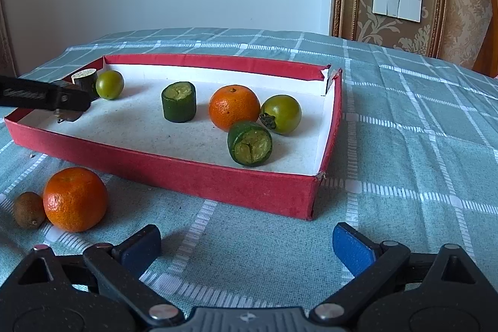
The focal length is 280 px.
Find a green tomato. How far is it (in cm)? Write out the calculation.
Location: (280, 113)
Endpoints: (263, 104), (299, 122)
Span in pixels = √((299 - 263)² + (122 - 104)²) = 40 px
Actual span ≈ 3.3 cm
Depth = focal length × actual span / span in pixels = 280 × 3.3 / 40 = 23.1 cm
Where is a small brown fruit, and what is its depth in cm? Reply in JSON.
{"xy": [28, 210], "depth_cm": 14.3}
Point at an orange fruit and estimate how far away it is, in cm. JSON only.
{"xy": [74, 196], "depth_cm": 14.1}
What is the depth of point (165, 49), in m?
0.475
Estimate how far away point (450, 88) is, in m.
0.355
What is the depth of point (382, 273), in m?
0.070
